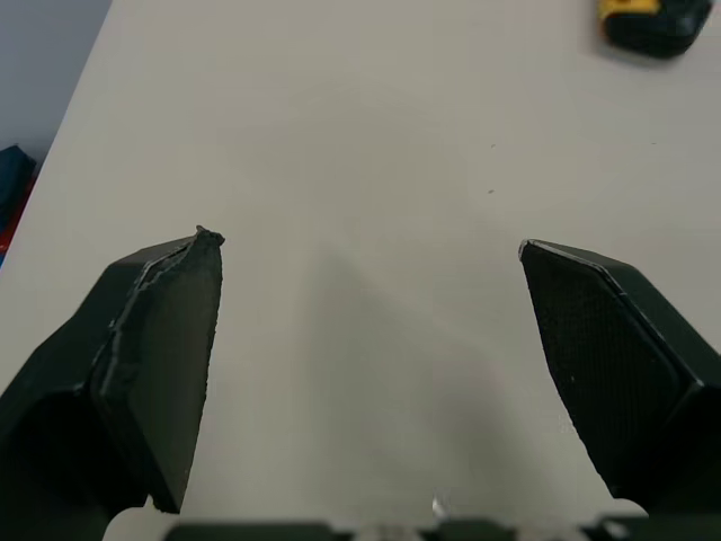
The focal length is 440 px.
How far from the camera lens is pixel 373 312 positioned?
5.40 inches

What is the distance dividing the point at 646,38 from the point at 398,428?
17.3 centimetres

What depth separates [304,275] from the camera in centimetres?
15.0

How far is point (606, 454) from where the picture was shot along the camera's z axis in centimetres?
6.9

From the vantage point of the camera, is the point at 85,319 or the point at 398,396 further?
the point at 398,396

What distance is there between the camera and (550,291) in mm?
88

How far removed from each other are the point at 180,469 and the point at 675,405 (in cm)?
7.2

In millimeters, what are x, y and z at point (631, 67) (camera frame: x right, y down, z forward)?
(105, -78, 168)

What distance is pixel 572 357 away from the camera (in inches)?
3.10

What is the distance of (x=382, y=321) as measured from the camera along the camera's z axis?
134 millimetres

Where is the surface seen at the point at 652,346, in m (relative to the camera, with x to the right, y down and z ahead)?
(0.040, 0.011, 0.060)

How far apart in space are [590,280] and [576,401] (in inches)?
0.88

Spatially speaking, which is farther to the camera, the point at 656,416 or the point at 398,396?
the point at 398,396

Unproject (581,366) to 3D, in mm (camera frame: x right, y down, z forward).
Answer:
(38, 17, 76)

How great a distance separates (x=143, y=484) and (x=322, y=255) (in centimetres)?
9.9

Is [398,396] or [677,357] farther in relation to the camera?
[398,396]

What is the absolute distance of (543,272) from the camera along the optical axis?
91mm

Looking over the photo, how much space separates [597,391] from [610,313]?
14mm

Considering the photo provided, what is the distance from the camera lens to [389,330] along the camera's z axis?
13.2 centimetres

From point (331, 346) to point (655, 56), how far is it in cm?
16.5

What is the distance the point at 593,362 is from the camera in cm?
7.2
